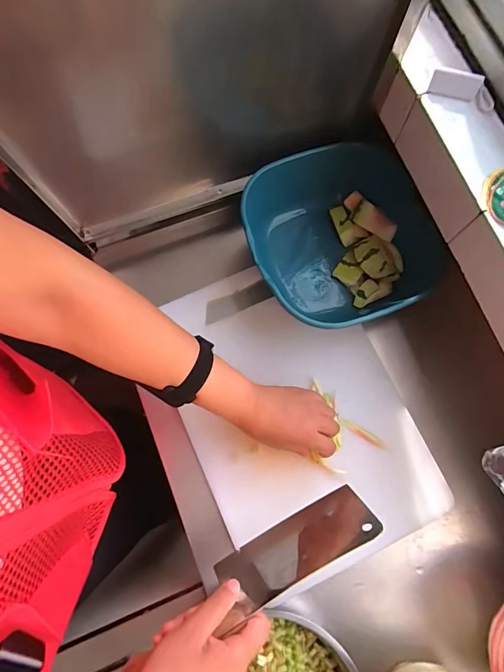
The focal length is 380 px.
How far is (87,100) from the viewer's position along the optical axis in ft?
1.768

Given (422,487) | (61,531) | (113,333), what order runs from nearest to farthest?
(113,333), (61,531), (422,487)

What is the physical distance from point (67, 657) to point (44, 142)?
2.346 feet

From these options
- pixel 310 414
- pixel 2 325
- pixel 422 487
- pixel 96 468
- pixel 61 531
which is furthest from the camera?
pixel 422 487

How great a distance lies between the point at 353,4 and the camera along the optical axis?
0.381m

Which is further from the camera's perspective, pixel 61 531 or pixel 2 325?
pixel 61 531

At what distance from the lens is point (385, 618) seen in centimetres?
50.1

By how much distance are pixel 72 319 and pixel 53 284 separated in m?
0.037

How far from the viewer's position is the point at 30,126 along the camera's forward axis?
562mm

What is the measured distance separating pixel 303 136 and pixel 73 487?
549mm

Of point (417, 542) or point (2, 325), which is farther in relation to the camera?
point (417, 542)

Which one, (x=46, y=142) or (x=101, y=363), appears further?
(x=46, y=142)

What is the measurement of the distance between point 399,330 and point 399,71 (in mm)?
335

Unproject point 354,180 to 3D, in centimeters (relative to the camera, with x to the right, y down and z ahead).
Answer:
(15.6, -23.6, 57.5)

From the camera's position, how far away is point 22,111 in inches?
21.21

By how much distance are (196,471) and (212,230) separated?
0.382 meters

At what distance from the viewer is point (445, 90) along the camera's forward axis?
0.419 meters

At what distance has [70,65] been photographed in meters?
0.481

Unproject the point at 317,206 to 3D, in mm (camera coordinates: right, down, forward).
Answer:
(104, -204, 599)

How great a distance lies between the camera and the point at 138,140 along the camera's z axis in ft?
2.009

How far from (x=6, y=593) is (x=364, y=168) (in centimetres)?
63.2

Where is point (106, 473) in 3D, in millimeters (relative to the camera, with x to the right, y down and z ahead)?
(-170, 161, 445)

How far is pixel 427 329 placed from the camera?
562 mm
